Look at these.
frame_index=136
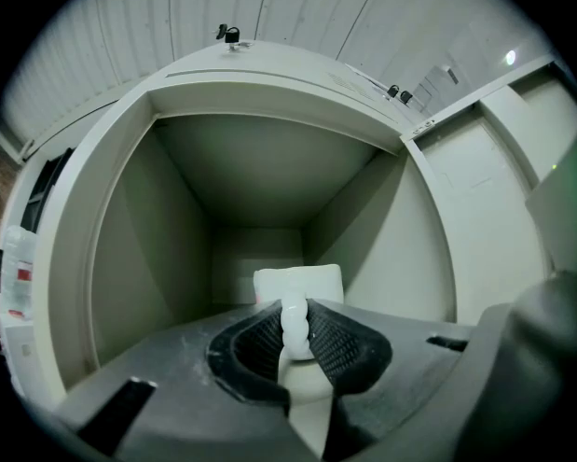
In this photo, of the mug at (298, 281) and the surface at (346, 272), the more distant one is the surface at (346, 272).
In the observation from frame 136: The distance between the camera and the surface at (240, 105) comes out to 8.8 cm.
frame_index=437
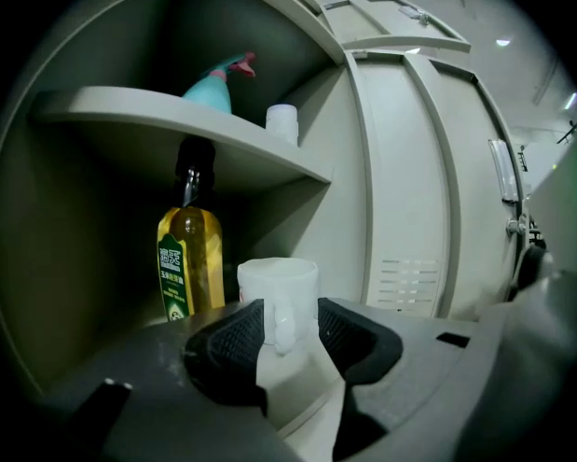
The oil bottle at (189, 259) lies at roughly 9.1 cm from the camera.
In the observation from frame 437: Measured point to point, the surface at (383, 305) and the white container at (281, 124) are 24.4 cm apart.
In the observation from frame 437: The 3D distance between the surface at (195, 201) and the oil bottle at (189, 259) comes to 4.7 cm.
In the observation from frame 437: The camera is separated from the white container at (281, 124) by 15.0 cm.
